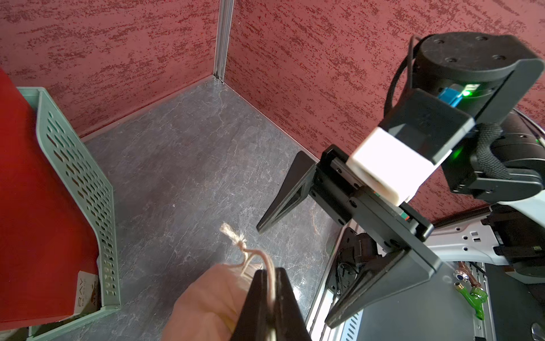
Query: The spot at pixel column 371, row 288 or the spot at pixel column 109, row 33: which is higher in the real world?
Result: The spot at pixel column 371, row 288
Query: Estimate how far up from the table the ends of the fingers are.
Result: 41.9 cm
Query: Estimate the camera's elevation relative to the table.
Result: 52.1 cm
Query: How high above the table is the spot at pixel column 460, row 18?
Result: 48.3 cm
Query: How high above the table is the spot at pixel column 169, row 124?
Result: 0.0 cm
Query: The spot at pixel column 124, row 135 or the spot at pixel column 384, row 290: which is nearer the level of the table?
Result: The spot at pixel column 124, row 135
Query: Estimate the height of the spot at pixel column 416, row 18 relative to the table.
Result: 44.6 cm
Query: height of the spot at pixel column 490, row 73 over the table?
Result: 49.7 cm
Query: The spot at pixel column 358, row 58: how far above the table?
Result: 32.1 cm
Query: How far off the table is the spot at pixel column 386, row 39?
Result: 38.7 cm
